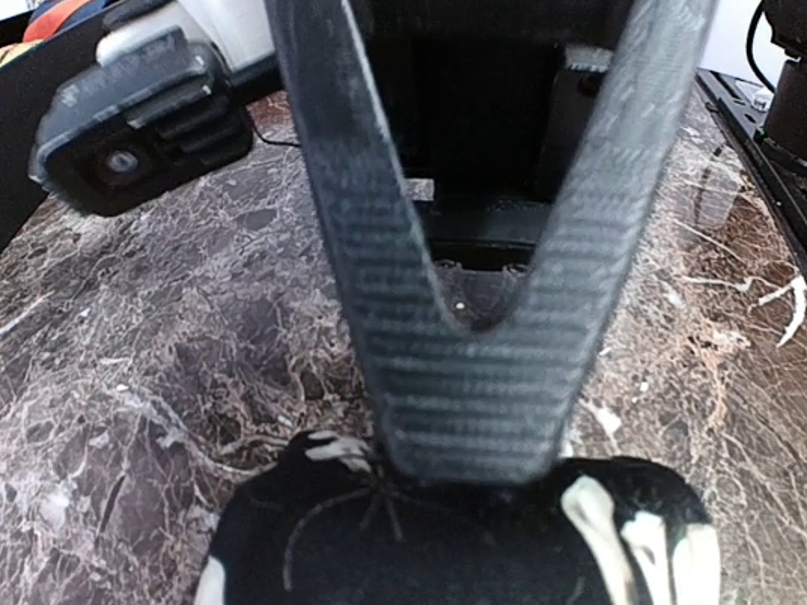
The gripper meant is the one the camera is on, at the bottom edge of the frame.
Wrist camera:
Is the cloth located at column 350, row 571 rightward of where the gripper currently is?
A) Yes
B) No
B
